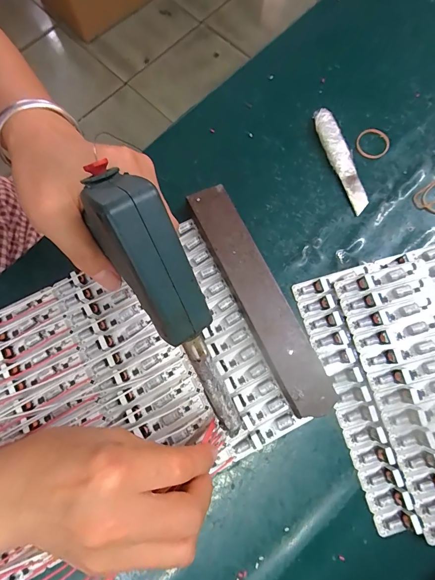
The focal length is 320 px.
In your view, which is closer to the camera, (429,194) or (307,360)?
(307,360)

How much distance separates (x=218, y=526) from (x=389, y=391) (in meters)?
0.162

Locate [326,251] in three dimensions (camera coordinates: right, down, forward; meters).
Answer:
(0.096, -0.034, 0.286)

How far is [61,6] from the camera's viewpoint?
45.93 inches

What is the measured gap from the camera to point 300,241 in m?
0.288

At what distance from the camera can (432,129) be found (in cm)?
31.2

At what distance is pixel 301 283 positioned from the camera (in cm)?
27.6

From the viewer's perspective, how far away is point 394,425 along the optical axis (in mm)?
240

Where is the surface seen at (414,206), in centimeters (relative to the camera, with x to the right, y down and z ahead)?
(17.9, -7.6, 29.4)

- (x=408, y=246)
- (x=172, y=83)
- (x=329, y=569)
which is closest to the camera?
(x=329, y=569)

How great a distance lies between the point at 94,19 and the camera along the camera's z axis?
3.860 feet

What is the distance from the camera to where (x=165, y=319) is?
166 millimetres

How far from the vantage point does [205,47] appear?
1.284 meters

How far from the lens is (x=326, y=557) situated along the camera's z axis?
0.760ft

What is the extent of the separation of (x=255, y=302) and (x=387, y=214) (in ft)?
0.492

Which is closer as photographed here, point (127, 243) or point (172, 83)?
point (127, 243)

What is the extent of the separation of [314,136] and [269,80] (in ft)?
0.256

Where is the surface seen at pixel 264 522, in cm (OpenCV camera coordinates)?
(3.5, 17.1, 23.9)

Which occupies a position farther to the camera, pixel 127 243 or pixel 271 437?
pixel 271 437

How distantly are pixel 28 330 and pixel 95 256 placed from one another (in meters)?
0.117

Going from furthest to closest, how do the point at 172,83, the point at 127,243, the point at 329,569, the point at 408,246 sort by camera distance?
the point at 172,83 → the point at 408,246 → the point at 329,569 → the point at 127,243

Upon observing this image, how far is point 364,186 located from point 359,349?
0.152m

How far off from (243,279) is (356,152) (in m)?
0.174
